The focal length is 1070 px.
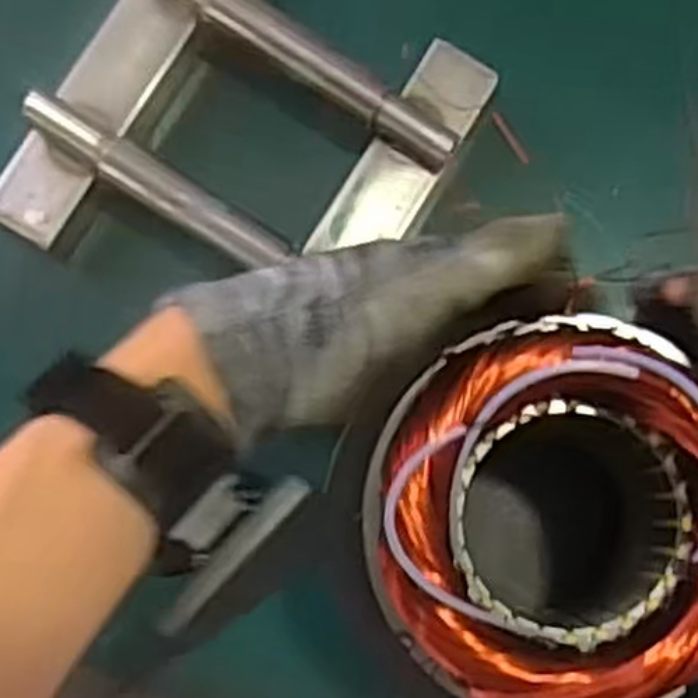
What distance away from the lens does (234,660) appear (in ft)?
1.863

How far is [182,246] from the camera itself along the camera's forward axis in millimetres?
576

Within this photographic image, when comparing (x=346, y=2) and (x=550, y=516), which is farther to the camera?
(x=346, y=2)

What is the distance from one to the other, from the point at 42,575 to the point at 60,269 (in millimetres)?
298

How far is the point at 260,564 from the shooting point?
568 millimetres

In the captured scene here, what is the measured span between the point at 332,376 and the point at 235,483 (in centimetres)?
4.6

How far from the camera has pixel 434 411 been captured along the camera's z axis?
375 mm

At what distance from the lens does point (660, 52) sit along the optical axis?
23.07 inches

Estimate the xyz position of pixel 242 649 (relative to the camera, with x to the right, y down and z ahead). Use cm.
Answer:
(-5.7, 16.1, 56.8)

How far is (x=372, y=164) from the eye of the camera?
557 millimetres

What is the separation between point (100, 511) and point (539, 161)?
35.1cm

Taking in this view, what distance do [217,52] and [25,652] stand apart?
1.229 ft

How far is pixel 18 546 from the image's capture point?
11.74 inches

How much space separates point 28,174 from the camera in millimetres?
554

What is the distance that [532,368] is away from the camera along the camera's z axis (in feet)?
1.221

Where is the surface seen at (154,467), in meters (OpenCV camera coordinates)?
(-0.057, 0.036, 0.322)

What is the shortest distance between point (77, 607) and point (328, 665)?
284mm

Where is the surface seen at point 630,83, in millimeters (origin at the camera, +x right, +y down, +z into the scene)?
(152, -141, 587)

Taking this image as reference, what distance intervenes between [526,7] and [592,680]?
1.223ft
